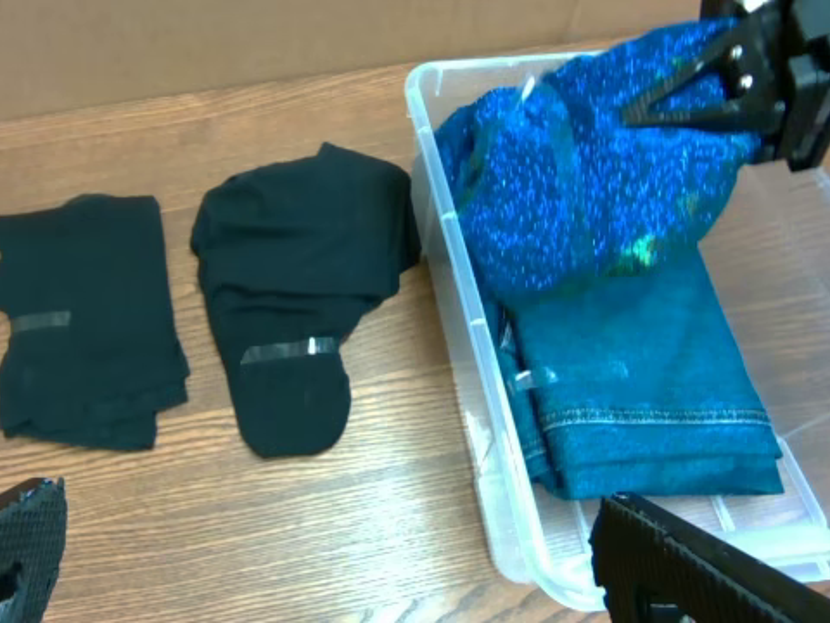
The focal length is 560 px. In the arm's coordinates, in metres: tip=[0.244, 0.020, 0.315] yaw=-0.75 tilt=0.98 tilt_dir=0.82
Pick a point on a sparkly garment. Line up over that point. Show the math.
Sparkly garment: pixel (592, 196)
Where the gripper would land: (328, 605)
Offset right in the picture ~ 0.164 m
Offset up in the picture ~ 0.223 m
Picture right, in the arm's axes = (cos(yaw), sin(yaw)) = (cos(-0.75), sin(-0.75)) = (0.732, -0.682)
Picture up, in the arm's axes = (-sin(yaw), cos(yaw)) = (0.682, 0.732)
Move = offset right * picture right + offset up * picture up = 0.164 * (0.732, -0.682) + 0.223 * (0.682, 0.732) = (0.272, 0.051) m
Goal = tip + move = (0.244, 0.020) + (0.272, 0.051) = (0.516, 0.071) m
Distance to move = sqrt(0.272**2 + 0.051**2) = 0.277 m
Lined up before the move (within 0.02 m)? 0.277 >= 0.02, so no
